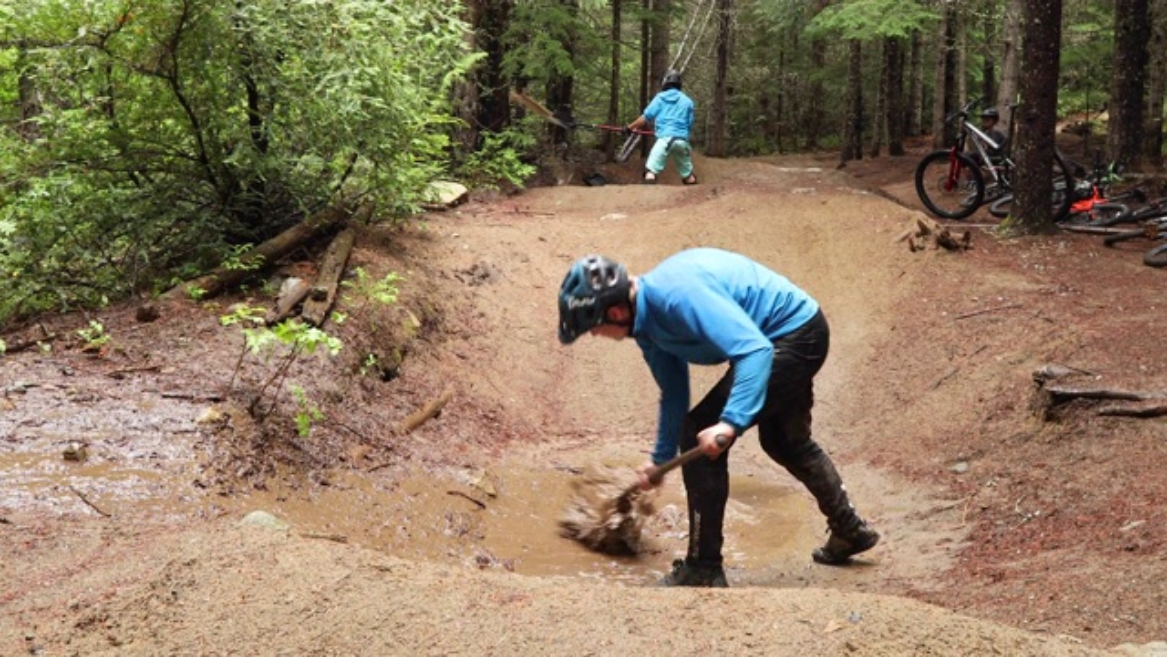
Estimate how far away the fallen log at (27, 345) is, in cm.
662.9
